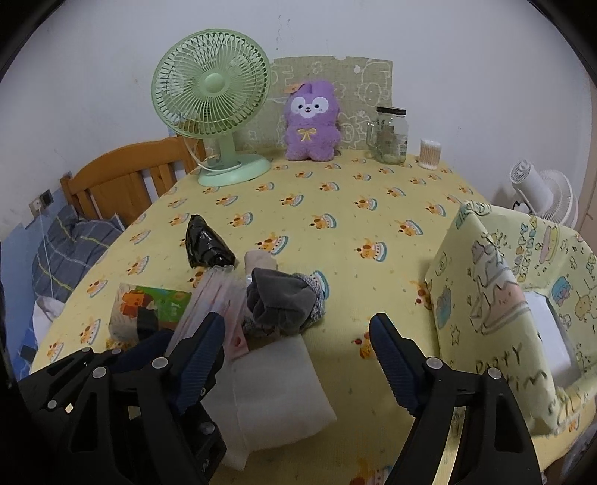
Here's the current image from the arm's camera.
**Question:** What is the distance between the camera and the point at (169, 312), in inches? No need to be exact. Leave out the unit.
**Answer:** 6

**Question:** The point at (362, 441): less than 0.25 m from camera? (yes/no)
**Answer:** Yes.

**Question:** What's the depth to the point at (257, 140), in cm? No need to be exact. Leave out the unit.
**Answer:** 61

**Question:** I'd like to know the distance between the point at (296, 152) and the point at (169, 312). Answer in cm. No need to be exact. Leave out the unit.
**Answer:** 47

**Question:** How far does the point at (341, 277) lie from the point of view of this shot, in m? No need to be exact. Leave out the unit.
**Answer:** 0.23

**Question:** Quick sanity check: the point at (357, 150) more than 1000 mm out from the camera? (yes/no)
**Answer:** No.

